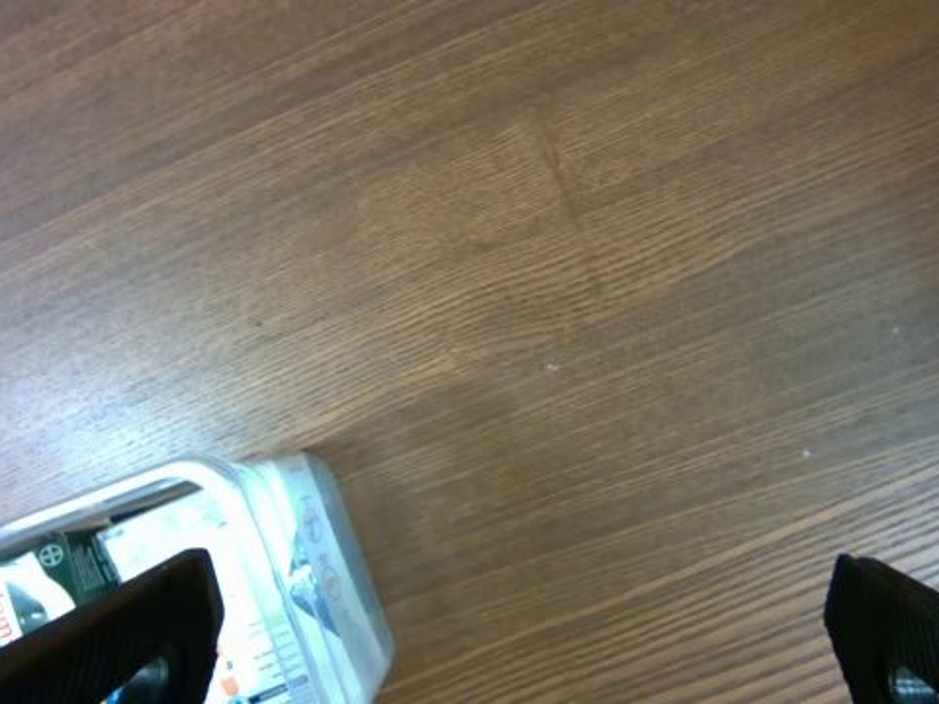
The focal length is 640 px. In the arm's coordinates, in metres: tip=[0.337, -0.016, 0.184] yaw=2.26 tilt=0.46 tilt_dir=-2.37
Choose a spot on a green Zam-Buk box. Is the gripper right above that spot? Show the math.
Green Zam-Buk box: pixel (4, 595)
Where the gripper would land: (559, 439)
Offset right in the image ≈ -0.211 m
Offset up in the image ≈ -0.055 m
Image right, in the arm's axes = (cos(yaw), sin(yaw)) = (cos(2.26), sin(2.26)) = (-0.636, 0.772)
Image up, in the arm's axes = (-sin(yaw), cos(yaw)) = (-0.772, -0.636)
Move = offset right · image right + offset up · image up = -0.211 · (-0.636, 0.772) + (-0.055) · (-0.772, -0.636) = (0.177, -0.128) m
Target = tip + move = (0.337, -0.016) + (0.177, -0.128) = (0.514, -0.144) m
Length of the move = √(0.177² + (-0.128)²) = 0.218 m
Lined up (within 0.02 m)? 0.218 ≥ 0.02, so no
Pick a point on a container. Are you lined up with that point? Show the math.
Container: pixel (229, 509)
Where the gripper would land: (559, 439)
Offset right in the image ≈ -0.105 m
Offset up in the image ≈ -0.014 m
Image right, in the arm's axes = (cos(yaw), sin(yaw)) = (cos(2.26), sin(2.26)) = (-0.636, 0.772)
Image up, in the arm's axes = (-sin(yaw), cos(yaw)) = (-0.772, -0.636)
Move = offset right · image right + offset up · image up = -0.105 · (-0.636, 0.772) + (-0.014) · (-0.772, -0.636) = (0.078, -0.072) m
Target = tip + move = (0.337, -0.016) + (0.078, -0.072) = (0.415, -0.088) m
Length of the move = √(0.078² + (-0.072)²) = 0.106 m
Lined up (within 0.02 m)? 0.106 ≥ 0.02, so no
